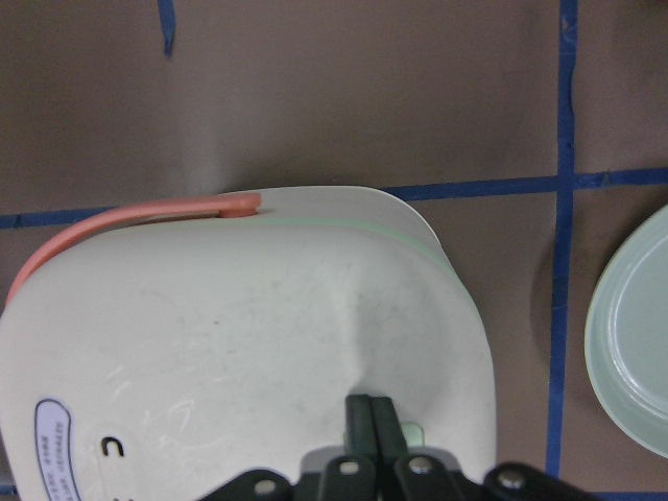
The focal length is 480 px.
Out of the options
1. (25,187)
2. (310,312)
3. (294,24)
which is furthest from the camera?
(25,187)

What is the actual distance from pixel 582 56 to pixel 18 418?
328 millimetres

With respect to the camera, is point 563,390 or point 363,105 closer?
point 363,105

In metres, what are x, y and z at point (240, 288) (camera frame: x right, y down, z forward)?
(-0.031, 0.013, 0.150)

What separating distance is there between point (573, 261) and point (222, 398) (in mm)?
251

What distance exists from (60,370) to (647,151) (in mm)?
325

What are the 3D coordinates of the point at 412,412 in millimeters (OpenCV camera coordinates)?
(23, 53, 155)

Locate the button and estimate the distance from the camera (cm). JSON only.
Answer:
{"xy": [418, 431], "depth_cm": 15.4}

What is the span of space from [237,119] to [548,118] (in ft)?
0.642

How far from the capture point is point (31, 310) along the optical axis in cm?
15.7

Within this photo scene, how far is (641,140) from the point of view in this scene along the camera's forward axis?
0.956 feet

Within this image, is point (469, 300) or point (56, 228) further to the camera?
point (56, 228)

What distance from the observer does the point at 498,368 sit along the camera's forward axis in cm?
34.1

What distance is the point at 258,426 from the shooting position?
0.157 meters

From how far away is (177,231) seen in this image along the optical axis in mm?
161

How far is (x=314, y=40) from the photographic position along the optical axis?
29.8 centimetres

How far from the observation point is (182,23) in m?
0.304

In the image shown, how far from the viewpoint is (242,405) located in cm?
15.6
